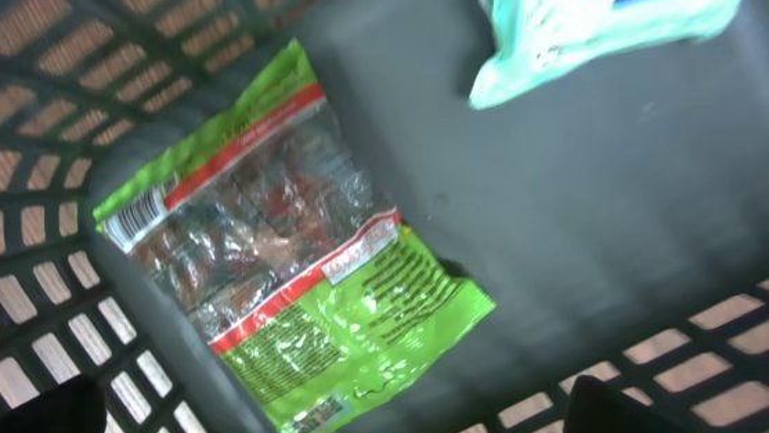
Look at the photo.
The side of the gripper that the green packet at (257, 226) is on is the left.
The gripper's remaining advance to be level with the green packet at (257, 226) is 12.8 cm.
